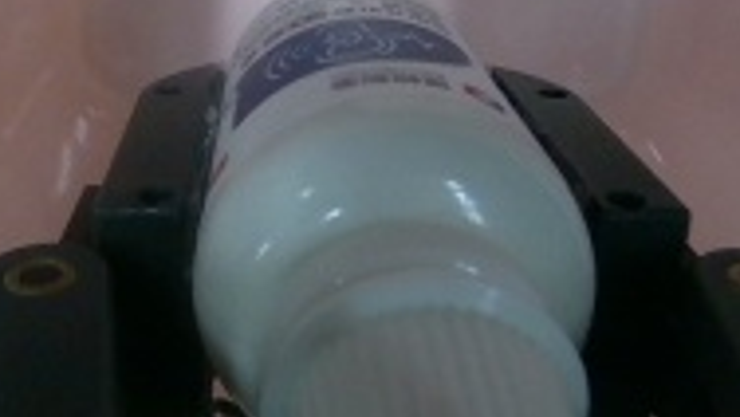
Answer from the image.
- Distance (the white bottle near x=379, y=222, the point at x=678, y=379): 3.0 cm
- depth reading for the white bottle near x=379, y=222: 6.9 cm
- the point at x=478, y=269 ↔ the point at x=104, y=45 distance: 16.7 cm
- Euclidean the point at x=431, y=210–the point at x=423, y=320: 1.0 cm
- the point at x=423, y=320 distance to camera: 6.3 cm
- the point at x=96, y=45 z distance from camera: 20.7 cm
